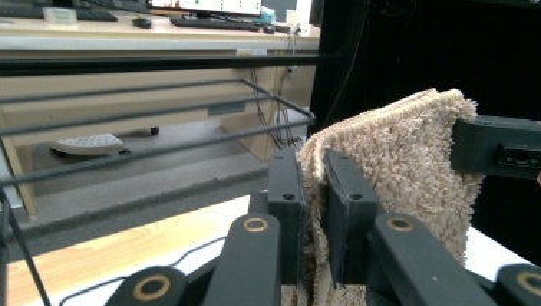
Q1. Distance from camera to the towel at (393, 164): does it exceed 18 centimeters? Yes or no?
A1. No.

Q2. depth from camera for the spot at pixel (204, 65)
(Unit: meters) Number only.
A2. 1.068

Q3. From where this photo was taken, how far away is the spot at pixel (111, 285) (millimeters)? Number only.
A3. 387

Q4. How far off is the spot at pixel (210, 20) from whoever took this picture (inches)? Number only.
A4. 62.1

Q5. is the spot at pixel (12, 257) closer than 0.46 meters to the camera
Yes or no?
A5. No.

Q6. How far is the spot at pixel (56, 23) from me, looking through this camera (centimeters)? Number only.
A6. 113.7

